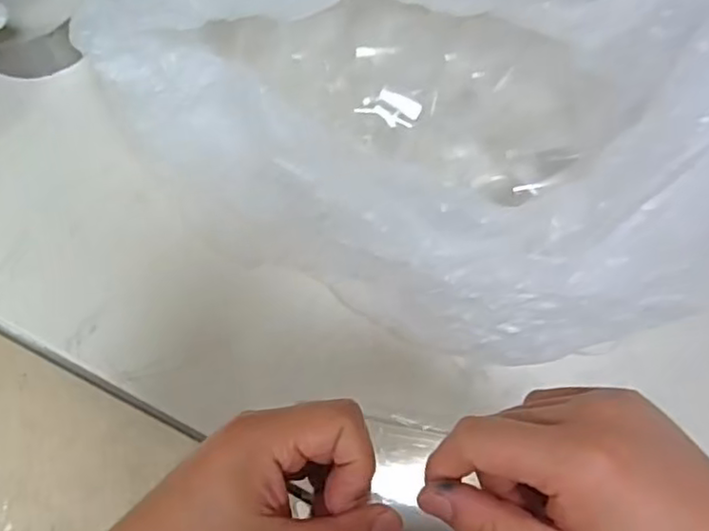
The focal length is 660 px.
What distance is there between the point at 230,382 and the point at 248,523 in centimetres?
39.5

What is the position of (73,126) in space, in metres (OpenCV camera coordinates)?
(-0.302, -0.149, 0.691)

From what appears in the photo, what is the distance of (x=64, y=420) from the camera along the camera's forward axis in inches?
53.47

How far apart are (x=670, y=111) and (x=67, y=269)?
1.796 feet

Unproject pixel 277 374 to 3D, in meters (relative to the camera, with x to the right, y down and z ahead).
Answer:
(-0.076, 0.108, 0.637)

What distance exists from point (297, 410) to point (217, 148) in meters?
0.34

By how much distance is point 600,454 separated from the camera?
253mm

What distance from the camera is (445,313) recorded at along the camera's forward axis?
0.56 metres

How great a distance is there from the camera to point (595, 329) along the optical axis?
55.4 cm

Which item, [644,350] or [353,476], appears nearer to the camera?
[353,476]

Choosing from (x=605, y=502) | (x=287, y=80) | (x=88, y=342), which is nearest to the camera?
(x=605, y=502)

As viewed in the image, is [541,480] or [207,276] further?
[207,276]

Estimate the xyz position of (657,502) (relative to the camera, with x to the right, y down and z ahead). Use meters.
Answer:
(0.108, 0.087, 0.251)

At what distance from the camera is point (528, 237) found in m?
0.57

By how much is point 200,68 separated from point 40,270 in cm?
27.9

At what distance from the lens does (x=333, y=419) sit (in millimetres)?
272

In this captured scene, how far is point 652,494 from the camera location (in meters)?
0.25

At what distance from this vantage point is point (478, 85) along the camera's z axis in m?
0.72

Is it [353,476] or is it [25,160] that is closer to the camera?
[353,476]

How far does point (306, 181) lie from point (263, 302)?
0.15 meters

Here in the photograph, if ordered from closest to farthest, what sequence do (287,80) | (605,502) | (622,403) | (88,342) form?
(605,502)
(622,403)
(88,342)
(287,80)

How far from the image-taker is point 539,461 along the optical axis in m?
0.26

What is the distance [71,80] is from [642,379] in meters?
0.66
